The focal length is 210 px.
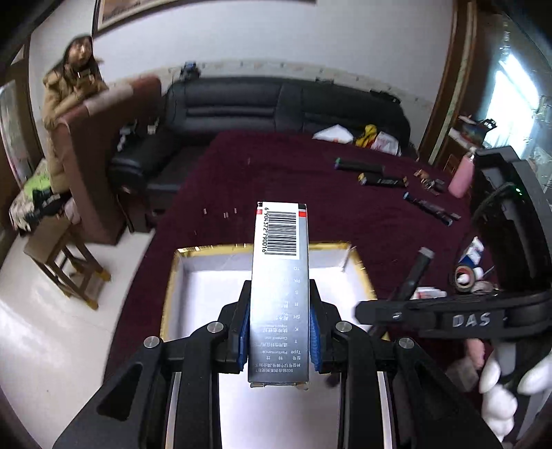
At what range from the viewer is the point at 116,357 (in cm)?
15.7

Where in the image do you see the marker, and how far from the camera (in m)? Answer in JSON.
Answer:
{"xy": [413, 276], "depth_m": 0.138}

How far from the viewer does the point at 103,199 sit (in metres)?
0.913

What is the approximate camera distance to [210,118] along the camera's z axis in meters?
1.194

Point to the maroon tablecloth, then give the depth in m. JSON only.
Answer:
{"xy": [293, 179], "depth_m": 0.421}

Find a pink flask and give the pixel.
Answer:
(462, 175)

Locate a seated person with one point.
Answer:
(72, 79)

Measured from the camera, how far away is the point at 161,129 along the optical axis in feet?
3.768

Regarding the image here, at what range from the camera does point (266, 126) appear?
1.232 metres

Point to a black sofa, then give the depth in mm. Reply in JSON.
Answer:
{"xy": [276, 103], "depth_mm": 1181}

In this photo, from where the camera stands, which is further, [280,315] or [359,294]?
[359,294]

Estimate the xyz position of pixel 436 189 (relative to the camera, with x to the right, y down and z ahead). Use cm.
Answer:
(47.2, -13.1, 48.7)

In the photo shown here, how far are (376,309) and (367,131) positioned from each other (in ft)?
4.738

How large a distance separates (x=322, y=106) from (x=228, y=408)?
1.503 metres

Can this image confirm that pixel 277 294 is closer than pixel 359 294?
Yes

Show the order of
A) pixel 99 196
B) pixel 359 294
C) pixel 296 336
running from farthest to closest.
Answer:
pixel 99 196 → pixel 359 294 → pixel 296 336

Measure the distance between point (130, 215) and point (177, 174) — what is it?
0.452 m

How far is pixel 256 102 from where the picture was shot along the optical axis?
1.173 m

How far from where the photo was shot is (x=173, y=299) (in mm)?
200

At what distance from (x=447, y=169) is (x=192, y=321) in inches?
64.85

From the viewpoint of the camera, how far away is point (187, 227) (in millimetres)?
306

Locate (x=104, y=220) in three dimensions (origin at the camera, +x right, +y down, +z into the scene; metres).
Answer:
(-1.048, -0.079, 0.971)

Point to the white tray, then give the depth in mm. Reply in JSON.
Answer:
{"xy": [207, 286], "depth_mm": 243}
